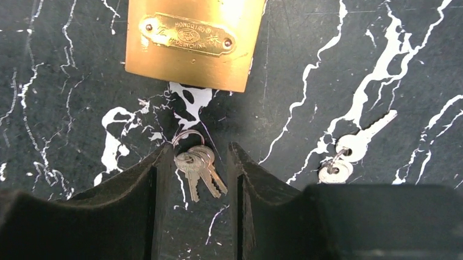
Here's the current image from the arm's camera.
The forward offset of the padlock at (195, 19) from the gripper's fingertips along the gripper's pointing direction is 0.04 metres.
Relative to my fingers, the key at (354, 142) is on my right.
